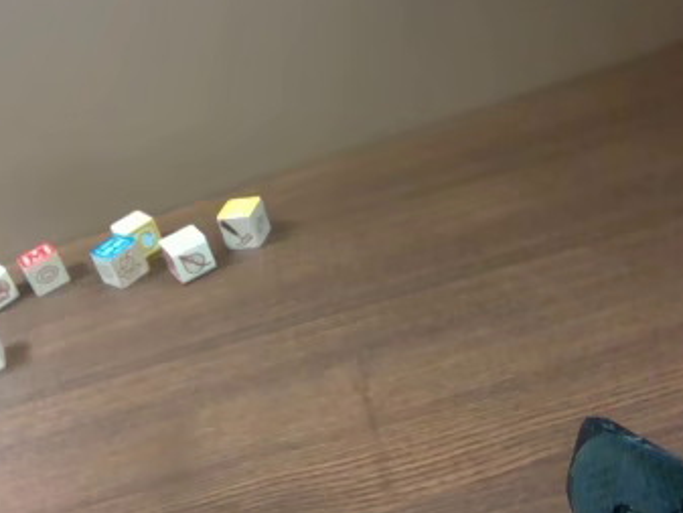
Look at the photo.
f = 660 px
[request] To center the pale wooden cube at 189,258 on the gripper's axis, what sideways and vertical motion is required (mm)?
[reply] 51 millimetres to the left, 174 millimetres down.
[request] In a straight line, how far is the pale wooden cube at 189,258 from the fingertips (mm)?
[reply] Roughly 414 millimetres.
